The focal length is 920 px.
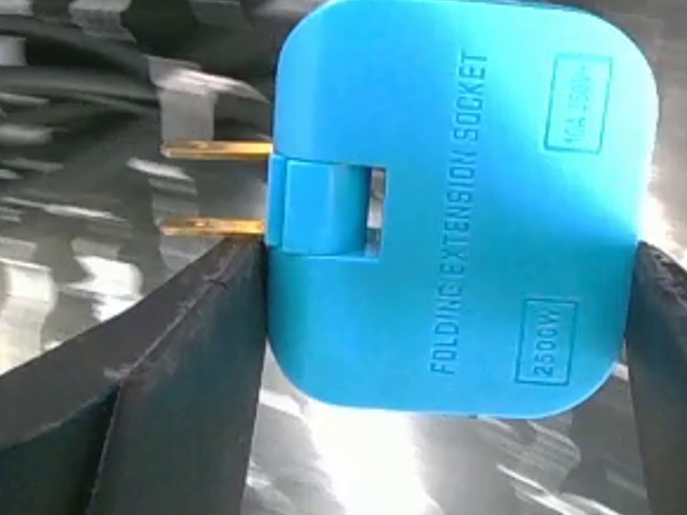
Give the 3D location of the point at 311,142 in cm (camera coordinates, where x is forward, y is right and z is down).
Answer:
(13.4, -0.4, -1.7)

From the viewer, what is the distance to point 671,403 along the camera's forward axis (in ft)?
0.365

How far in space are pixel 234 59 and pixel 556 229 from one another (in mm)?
198

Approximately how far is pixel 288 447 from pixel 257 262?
225 mm

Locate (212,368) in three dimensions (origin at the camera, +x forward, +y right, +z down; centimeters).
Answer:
(11.1, -1.5, 1.2)

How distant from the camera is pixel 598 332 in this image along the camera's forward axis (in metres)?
0.137

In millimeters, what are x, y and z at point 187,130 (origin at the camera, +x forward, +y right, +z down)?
(304, -50, -42)

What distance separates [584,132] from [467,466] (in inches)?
10.30

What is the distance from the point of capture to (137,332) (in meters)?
0.106

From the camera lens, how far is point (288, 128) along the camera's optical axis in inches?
5.34

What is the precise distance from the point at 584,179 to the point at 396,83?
0.031 m

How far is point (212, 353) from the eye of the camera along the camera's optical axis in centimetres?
11.2

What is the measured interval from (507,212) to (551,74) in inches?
0.83

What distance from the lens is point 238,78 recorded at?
1.004 feet

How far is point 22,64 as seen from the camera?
0.299m

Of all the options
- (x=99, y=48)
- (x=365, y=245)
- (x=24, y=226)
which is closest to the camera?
(x=365, y=245)

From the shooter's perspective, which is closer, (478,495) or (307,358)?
(307,358)

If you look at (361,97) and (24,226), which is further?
(24,226)

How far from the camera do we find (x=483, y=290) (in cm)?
13.6

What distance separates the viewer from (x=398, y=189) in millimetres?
133

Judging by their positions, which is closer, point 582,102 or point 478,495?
point 582,102

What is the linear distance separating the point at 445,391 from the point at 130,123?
0.658ft

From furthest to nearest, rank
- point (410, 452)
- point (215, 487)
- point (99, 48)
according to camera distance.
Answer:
point (410, 452), point (99, 48), point (215, 487)
